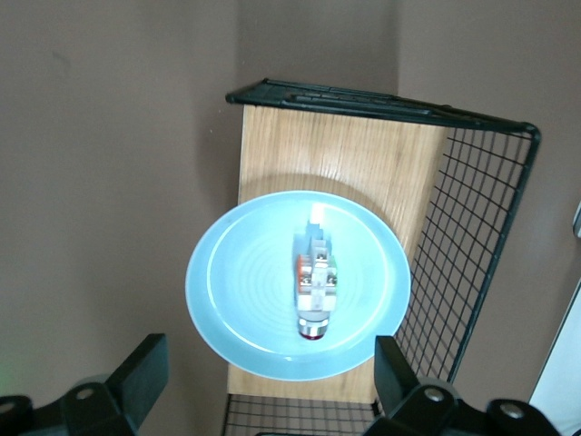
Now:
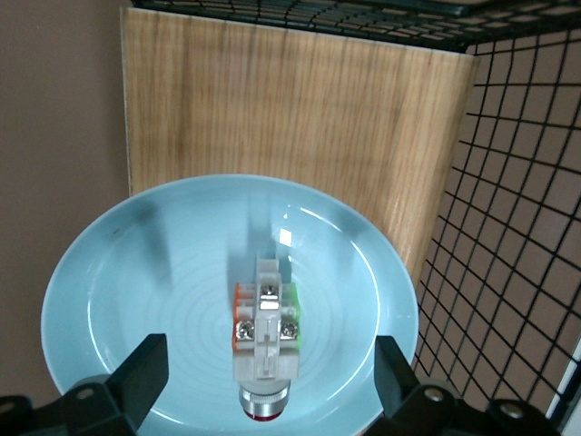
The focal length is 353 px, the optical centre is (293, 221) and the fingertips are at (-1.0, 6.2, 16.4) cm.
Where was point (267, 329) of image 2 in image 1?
[319, 279]
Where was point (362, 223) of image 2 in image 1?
[377, 221]
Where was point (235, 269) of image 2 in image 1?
[297, 246]
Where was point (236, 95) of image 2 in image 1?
[304, 144]
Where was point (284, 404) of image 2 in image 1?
[325, 330]
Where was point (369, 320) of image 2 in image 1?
[379, 284]
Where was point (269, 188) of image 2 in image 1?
[320, 199]
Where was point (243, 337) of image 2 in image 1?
[305, 283]
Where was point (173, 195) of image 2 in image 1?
[263, 203]
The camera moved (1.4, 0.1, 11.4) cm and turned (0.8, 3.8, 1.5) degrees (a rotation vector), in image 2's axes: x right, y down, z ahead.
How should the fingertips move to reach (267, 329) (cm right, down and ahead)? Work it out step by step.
In image 1: (319, 279)
Lens distortion: small
Corrected for the turn = (319, 279) rotated by (-0.8, -3.8, -1.5) degrees = (297, 284)
Shift in y = 284 - 329 = -45 px
Pixels from centre = 284 - 221 = 63 px
Depth = (focal length * move down - pixels from centre * move ahead) / shift = (353 * 0.1 - 63 * 11.4) / (-45) = (35.3 - 718.2) / (-45) = -682.9 / (-45) = 15.2 cm
Right of the camera = (x - centre x) * depth / focal length = (267 - 293) * 15.2 / 353 = -1.1 cm
Down from the camera = (y - centre y) * depth / focal length = (329 - 221) * 15.2 / 353 = 4.7 cm
Offset = (right, down, depth) - fingertips = (-1.1, 4.7, 15.2) - (-1.0, 6.2, 16.4) = (-0.1, -1.5, -1.2) cm
Is that point where the fingertips would close? maybe
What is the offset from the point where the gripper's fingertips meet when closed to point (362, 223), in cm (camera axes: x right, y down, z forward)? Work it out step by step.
In image 1: (377, 221)
Lens distortion: small, but the parallax is too slight for a reliable depth
Depth: about 16.1 cm
Right of the camera = (x - centre x) * depth / focal length = (362 - 293) * 16.1 / 353 = 3.1 cm
Down from the camera = (y - centre y) * depth / focal length = (223 - 221) * 16.1 / 353 = 0.1 cm
Offset = (right, down, depth) - fingertips = (3.1, 0.1, 16.1) - (-1.0, 6.2, 16.4) = (4.1, -6.1, -0.3) cm
Is that point where the fingertips would close? no
